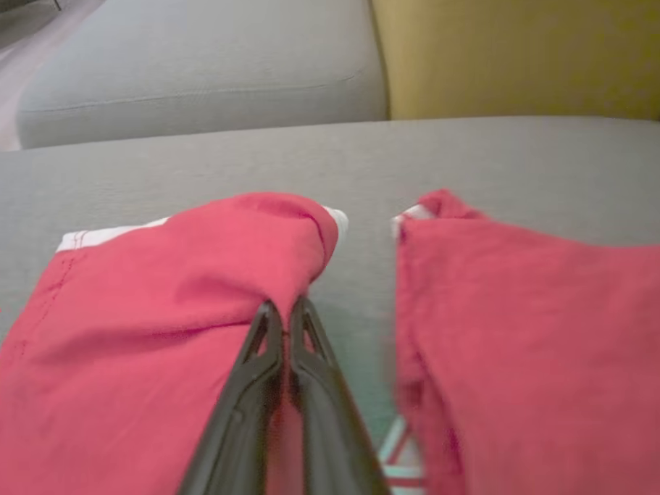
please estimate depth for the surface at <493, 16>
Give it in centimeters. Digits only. 37.1
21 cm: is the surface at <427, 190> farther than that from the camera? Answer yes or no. yes
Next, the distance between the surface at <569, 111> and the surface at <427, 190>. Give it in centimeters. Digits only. 28.4
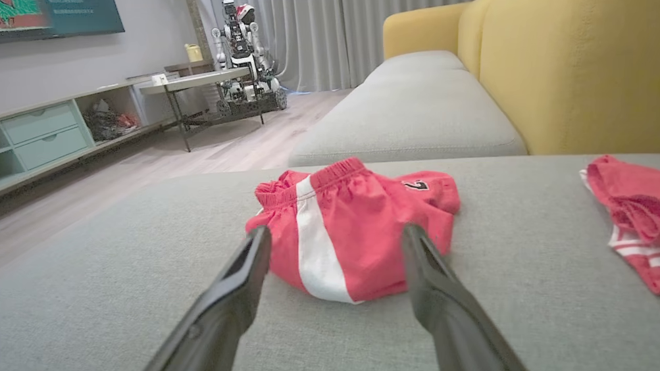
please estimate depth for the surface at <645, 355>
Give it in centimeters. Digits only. 20.4
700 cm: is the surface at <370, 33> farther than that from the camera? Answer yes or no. no
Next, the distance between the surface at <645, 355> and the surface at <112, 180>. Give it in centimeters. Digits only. 239.7
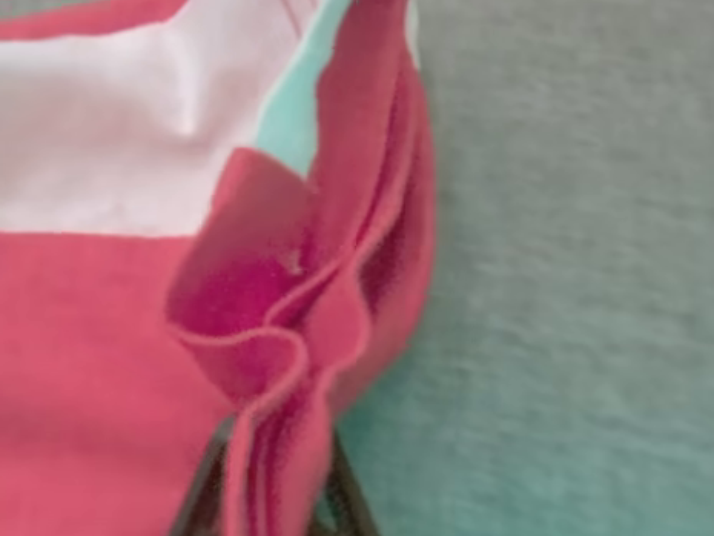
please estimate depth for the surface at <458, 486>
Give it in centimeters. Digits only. 11.9
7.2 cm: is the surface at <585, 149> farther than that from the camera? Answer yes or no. yes
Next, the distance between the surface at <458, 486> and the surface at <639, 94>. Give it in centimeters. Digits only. 8.9
